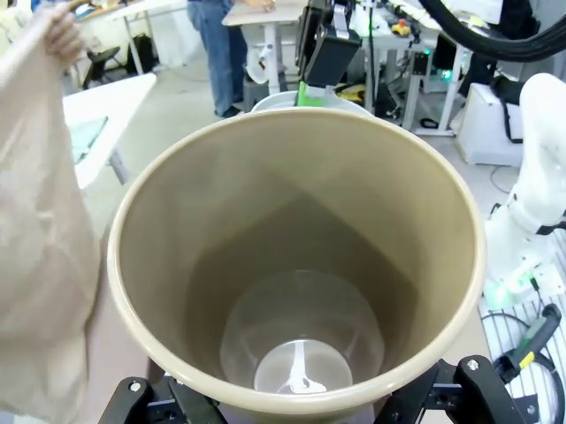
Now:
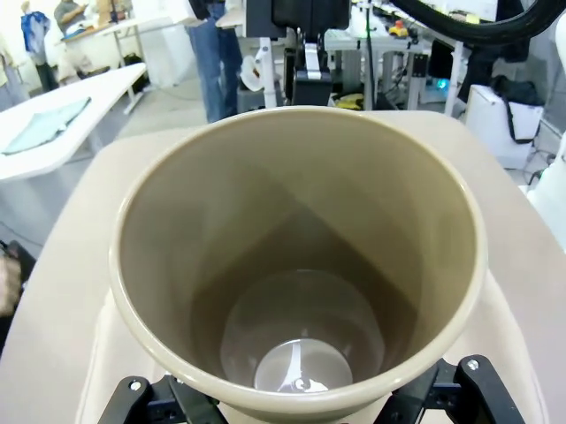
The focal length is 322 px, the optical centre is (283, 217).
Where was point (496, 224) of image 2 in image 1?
hidden
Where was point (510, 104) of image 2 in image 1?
[508, 106]
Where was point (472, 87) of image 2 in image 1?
[472, 85]
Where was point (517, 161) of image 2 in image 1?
[512, 159]
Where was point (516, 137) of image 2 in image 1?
[512, 136]
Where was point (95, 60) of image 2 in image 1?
[104, 40]
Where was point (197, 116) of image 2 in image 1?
[206, 99]
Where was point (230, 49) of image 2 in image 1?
[237, 40]
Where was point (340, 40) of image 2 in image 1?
[343, 37]
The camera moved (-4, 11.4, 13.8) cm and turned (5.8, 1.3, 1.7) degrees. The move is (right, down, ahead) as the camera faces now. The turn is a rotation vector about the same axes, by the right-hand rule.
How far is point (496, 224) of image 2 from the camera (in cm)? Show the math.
Same point in image 1: hidden, so can't triangulate
Depth ~ 29.4 cm
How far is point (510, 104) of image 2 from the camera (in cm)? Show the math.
Same point in image 1: (508, 106)
Lens distortion: too large to triangulate
Depth ~ 146.9 cm
